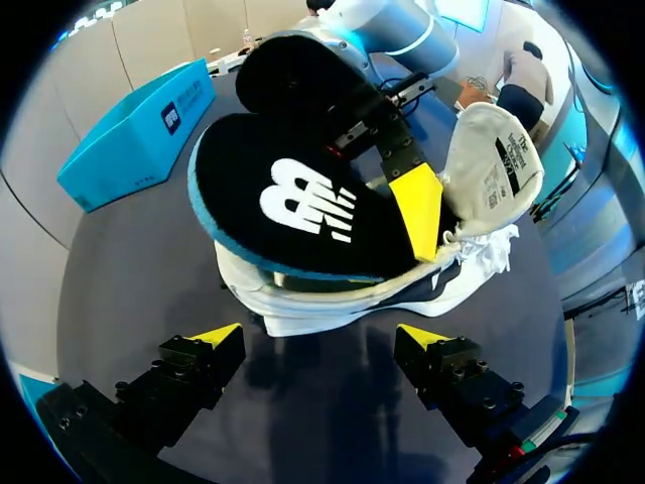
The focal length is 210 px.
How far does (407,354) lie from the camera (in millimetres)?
93

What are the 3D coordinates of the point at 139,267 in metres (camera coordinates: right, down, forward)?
(-0.243, 0.028, 0.209)

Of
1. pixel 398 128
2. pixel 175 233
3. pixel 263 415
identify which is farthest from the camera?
pixel 175 233

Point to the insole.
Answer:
(303, 202)

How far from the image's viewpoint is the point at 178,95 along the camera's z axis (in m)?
0.270

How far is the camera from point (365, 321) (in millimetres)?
186

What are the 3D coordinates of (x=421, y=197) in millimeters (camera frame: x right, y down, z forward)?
(43, -21, 82)

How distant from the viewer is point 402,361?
0.099m

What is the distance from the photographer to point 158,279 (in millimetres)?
202

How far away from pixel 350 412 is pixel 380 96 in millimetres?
240

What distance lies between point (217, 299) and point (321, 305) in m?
0.135

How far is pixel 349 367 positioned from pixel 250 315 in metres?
0.104

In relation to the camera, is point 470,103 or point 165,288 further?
point 470,103

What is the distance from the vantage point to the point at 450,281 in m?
0.156

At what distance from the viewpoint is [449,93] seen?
0.889 meters

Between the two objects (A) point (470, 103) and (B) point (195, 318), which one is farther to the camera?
(A) point (470, 103)

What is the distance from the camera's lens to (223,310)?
0.190 meters

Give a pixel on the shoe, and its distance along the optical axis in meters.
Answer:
[333,296], 0.113 meters
